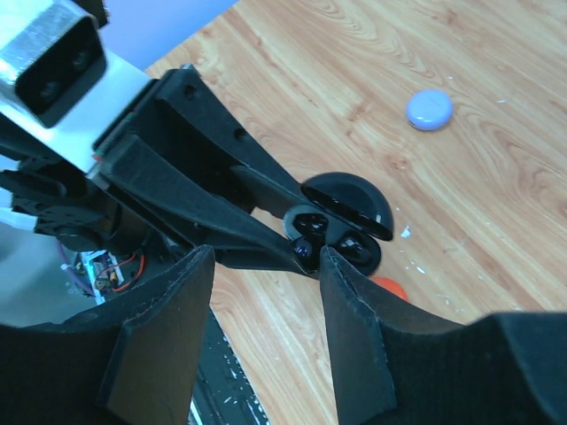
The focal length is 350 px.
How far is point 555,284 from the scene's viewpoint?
31.3 cm

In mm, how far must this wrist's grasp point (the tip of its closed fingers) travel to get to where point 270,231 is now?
25

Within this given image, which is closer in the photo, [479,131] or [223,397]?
[223,397]

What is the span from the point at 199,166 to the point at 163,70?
0.458 meters

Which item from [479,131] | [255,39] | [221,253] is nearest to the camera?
[221,253]

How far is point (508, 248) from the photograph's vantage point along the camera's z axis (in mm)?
334

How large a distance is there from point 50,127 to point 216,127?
0.240 ft

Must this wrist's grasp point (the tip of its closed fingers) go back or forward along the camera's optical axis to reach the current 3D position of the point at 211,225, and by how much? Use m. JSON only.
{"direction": "forward", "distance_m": 0.019}

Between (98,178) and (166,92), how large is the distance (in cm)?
5.2

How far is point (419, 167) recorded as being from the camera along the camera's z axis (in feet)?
1.278

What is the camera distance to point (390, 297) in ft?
0.300

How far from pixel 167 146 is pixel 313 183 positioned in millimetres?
78

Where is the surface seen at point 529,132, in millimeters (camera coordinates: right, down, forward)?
(269, -85, 370)

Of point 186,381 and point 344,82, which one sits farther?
point 344,82

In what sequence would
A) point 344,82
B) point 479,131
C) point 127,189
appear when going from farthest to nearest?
point 344,82, point 479,131, point 127,189

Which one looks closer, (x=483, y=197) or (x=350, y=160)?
(x=483, y=197)

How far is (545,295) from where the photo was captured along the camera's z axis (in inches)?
12.30

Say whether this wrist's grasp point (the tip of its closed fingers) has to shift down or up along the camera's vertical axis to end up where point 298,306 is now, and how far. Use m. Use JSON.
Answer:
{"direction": "down", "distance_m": 0.084}

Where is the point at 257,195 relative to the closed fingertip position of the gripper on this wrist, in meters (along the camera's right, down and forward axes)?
(-0.007, -0.028, 0.050)

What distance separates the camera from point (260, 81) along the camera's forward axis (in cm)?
50.3

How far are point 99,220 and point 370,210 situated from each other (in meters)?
0.284

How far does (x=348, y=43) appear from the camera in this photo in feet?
1.586

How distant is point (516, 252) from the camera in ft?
1.088

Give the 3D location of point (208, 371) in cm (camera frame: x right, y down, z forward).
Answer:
(-7.8, 17.5, 37.1)

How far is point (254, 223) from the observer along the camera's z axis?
0.172 metres

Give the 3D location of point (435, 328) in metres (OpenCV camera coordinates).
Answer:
(0.029, 0.022, 0.063)
